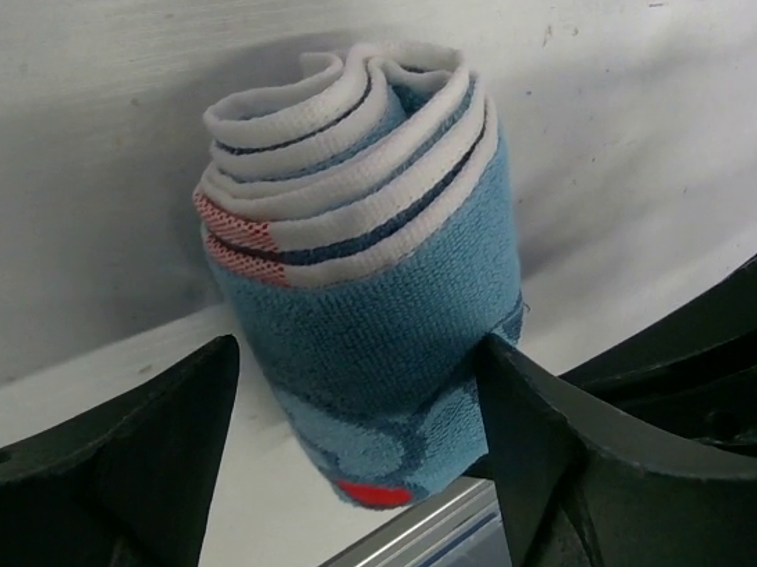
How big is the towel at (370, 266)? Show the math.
Actual span ≈ 12.9 cm
Edges: (323, 53), (422, 497)
Apparent span = sqrt((422 - 323)^2 + (497 - 53)^2) = 455 px
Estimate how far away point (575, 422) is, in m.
0.085
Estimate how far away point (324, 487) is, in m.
0.252
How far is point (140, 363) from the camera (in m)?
0.158
